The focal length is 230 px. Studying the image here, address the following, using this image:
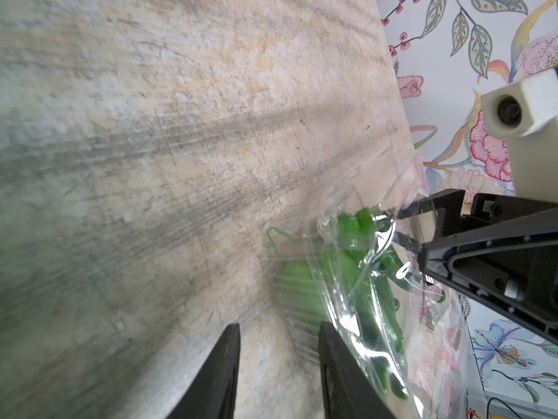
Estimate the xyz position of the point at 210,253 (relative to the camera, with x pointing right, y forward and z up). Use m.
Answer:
(-0.035, 0.121, -0.021)

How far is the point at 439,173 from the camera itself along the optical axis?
1.756 ft

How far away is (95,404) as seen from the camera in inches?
3.26

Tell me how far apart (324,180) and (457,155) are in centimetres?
46.3

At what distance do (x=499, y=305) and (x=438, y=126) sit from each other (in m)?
0.487

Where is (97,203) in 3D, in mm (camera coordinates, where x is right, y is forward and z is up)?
(-70, 91, 2)

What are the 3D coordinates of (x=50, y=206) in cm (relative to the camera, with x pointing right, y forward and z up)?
(-7.8, 8.1, 0.1)

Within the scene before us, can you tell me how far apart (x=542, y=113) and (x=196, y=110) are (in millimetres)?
197

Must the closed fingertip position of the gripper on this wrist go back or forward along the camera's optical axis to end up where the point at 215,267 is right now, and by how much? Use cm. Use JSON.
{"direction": "forward", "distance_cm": 2.6}

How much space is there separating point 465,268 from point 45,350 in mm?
195

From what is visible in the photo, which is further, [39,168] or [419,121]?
[419,121]

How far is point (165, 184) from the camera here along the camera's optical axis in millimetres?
110

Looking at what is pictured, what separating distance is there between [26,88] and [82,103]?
0.015 m

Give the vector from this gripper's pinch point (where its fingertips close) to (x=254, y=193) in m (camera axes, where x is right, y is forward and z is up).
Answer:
(-0.017, 0.052, 0.058)

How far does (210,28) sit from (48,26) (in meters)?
0.081

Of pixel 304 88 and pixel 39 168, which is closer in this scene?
pixel 39 168

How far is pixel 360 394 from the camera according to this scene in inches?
2.43

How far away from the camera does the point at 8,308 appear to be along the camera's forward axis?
72 millimetres

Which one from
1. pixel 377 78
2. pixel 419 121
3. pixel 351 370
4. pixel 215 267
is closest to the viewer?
pixel 351 370

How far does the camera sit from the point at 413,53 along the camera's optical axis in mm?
494

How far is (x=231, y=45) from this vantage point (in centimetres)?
15.2

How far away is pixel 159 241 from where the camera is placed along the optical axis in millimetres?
104

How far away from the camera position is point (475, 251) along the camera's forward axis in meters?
0.130

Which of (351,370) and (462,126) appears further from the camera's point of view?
(462,126)

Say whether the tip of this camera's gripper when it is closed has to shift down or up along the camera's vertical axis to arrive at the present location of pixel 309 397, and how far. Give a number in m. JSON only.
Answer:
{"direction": "down", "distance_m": 0.068}

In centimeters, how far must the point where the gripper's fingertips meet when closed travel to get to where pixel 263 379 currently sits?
5.6

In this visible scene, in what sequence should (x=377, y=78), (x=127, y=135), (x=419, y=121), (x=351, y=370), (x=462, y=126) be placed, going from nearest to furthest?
(x=351, y=370)
(x=127, y=135)
(x=377, y=78)
(x=462, y=126)
(x=419, y=121)
